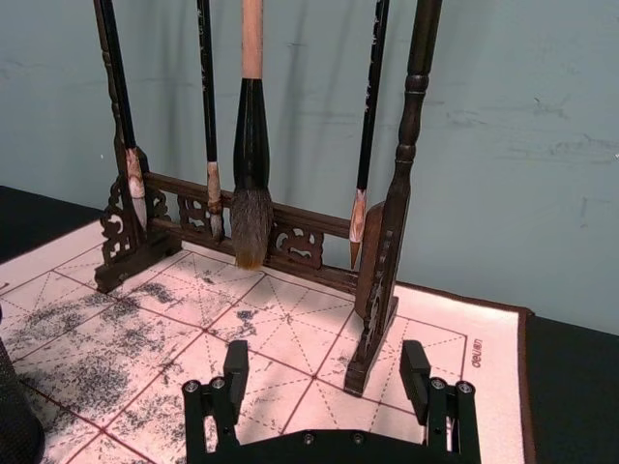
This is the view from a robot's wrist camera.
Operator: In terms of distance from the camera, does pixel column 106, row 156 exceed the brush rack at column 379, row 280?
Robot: yes
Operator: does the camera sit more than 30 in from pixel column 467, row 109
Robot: no
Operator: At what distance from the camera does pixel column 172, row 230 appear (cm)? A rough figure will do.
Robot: 36 cm
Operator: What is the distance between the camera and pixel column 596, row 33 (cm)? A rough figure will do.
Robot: 28 cm
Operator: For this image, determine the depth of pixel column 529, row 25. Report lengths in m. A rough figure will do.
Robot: 0.29 m
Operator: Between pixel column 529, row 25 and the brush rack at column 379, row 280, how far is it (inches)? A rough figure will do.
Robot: 9 in
